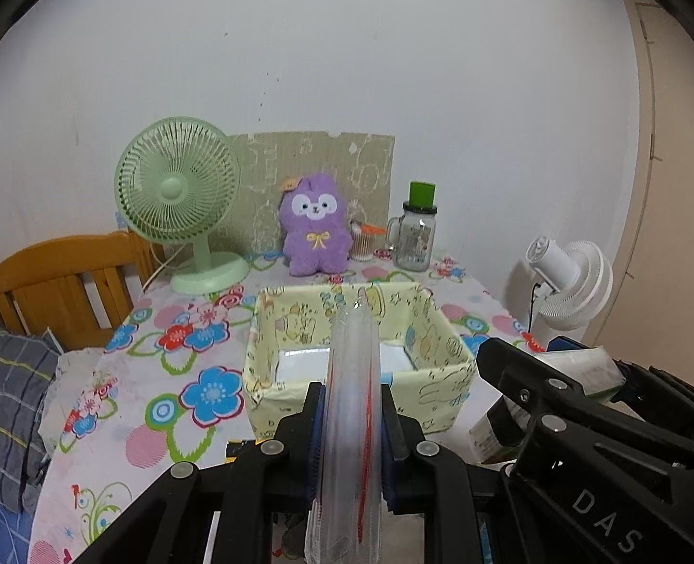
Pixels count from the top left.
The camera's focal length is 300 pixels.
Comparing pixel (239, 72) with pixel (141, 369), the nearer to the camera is pixel (141, 369).
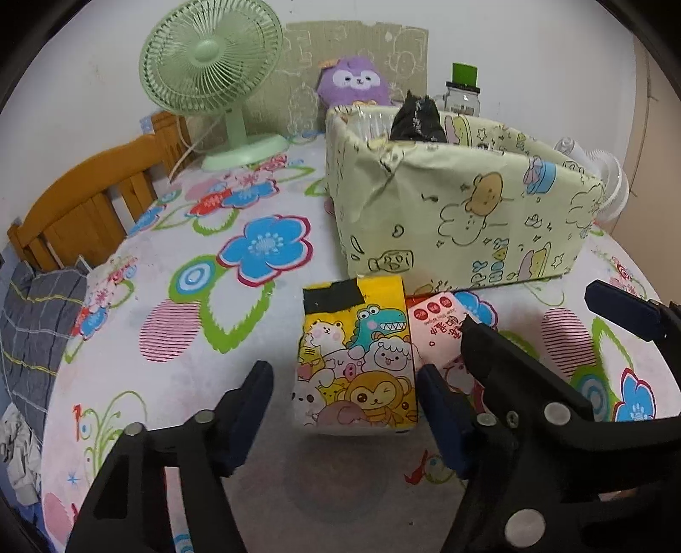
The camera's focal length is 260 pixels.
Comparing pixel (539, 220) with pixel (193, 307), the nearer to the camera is pixel (539, 220).
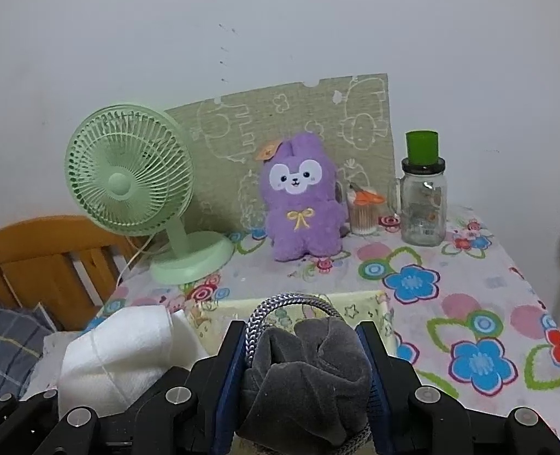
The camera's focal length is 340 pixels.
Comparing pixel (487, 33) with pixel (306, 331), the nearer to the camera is pixel (306, 331).
